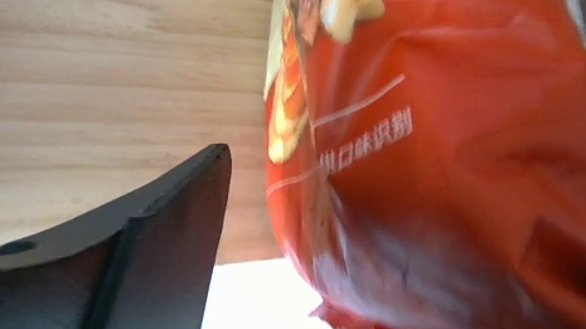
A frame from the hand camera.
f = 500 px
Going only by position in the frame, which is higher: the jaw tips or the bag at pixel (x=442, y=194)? the jaw tips
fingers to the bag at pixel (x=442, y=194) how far 8 centimetres
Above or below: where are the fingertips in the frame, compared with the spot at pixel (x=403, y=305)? above
